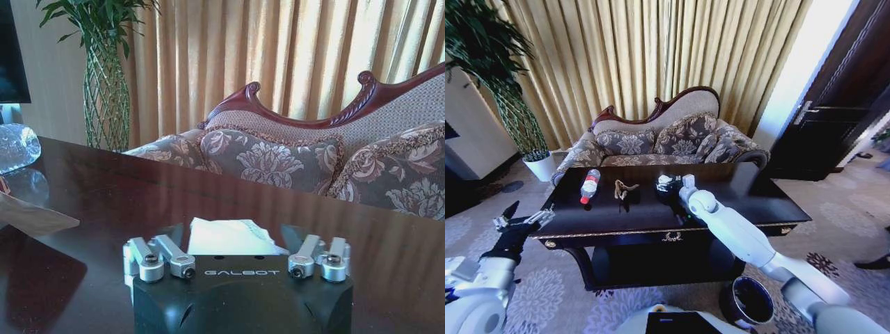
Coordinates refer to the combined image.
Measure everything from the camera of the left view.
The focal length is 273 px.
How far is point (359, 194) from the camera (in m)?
1.105
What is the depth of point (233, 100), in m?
1.607
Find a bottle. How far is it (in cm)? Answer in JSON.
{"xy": [14, 146], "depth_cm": 37.1}
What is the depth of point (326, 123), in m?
1.420
